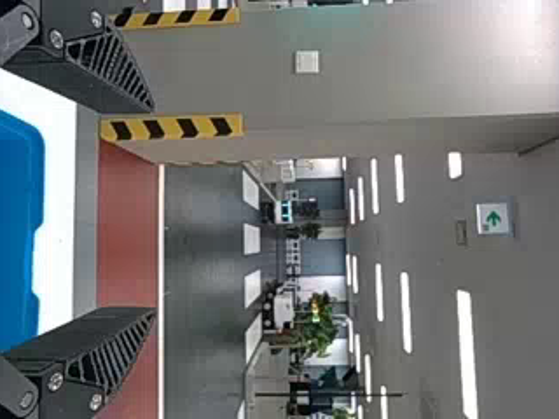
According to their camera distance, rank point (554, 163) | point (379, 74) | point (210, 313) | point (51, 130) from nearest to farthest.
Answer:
point (51, 130)
point (379, 74)
point (554, 163)
point (210, 313)

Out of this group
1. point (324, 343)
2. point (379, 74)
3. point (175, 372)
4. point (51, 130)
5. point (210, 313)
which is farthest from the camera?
point (324, 343)

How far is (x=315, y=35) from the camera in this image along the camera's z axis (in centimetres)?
205.4

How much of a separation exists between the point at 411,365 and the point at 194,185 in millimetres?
3766

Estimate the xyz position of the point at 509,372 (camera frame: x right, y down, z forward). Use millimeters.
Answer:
(1767, 1260, 2858)

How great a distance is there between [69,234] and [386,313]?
6.168 m

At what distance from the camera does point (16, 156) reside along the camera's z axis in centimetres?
45.7

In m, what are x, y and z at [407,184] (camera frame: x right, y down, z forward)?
(1.805, -0.356, 5.289)

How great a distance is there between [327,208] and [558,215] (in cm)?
617.3

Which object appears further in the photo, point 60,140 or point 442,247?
point 442,247

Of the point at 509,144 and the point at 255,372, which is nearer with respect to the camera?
the point at 509,144

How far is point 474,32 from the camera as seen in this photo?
1982 mm

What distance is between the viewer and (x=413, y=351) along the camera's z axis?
508.7 centimetres

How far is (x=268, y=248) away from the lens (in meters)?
8.176

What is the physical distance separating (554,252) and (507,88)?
1118 mm

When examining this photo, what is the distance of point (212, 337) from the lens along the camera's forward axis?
4255 millimetres

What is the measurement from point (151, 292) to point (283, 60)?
184.1 cm

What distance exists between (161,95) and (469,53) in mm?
1673

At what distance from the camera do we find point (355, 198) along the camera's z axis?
24.667 ft

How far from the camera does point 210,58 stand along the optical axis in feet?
6.862

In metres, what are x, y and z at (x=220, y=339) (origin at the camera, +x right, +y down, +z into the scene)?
(-0.713, 1.592, 4.647)

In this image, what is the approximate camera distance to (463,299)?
140.33 inches

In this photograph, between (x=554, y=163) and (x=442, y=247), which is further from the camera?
(x=442, y=247)
